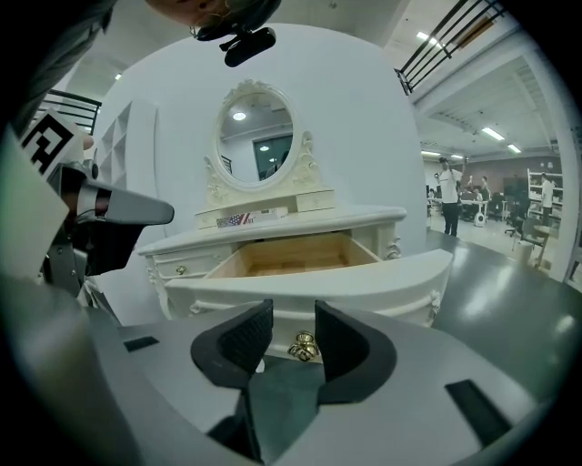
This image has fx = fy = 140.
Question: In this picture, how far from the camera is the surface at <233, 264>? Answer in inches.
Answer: 13.4 in

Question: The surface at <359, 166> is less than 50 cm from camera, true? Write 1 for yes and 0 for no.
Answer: 0

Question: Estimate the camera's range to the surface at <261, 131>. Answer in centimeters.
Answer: 67.6 cm

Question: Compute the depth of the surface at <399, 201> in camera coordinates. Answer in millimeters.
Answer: 686 mm

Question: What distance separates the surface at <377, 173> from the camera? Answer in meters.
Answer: 0.662 m

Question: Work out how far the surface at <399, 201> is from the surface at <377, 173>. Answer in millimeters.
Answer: 218 mm

